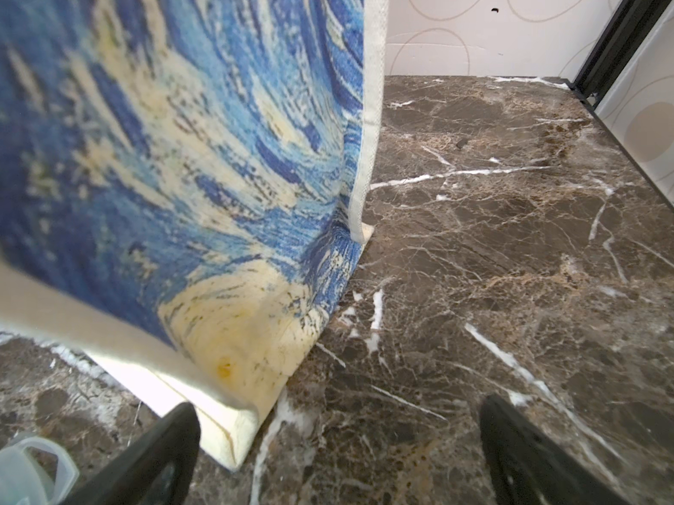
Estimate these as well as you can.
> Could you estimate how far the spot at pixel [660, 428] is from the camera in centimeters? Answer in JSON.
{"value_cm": 14.3}
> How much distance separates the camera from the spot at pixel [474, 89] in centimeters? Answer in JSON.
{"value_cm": 32.7}
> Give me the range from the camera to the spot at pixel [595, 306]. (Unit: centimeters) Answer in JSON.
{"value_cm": 17.9}
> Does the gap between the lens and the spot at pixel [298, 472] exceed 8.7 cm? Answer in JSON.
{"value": true}
